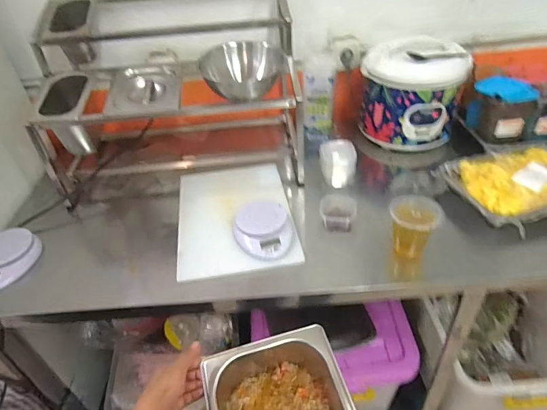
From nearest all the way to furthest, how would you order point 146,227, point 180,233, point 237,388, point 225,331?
point 237,388 → point 180,233 → point 225,331 → point 146,227

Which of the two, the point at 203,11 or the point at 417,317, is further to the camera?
the point at 417,317

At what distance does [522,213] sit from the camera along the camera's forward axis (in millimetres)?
781

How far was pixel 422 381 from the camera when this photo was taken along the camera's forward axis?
3.837ft

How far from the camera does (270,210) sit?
32.00 inches

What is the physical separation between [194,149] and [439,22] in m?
0.800

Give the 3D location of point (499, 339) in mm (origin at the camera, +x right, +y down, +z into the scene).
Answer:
(648, 385, 1108)

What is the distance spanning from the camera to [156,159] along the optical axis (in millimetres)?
1099

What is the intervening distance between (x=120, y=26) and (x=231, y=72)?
352 mm

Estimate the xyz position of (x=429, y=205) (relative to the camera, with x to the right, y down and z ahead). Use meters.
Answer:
(0.297, 0.001, 0.733)

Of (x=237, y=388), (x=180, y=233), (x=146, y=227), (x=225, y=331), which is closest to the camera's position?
(x=237, y=388)

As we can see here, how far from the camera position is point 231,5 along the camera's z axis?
102.3 centimetres

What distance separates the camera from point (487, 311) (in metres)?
1.086

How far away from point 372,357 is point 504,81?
0.745 metres

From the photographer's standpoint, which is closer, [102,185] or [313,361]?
[313,361]

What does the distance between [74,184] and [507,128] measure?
3.515 feet

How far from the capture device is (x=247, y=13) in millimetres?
1035

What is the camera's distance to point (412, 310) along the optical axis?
3.970ft

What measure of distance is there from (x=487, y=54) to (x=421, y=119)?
0.371 meters

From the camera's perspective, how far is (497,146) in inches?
38.73

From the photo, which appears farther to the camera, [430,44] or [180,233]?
[430,44]

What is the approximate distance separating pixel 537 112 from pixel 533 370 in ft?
2.334

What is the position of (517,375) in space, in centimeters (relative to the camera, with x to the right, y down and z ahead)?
(68.9, 48.0, 109.0)
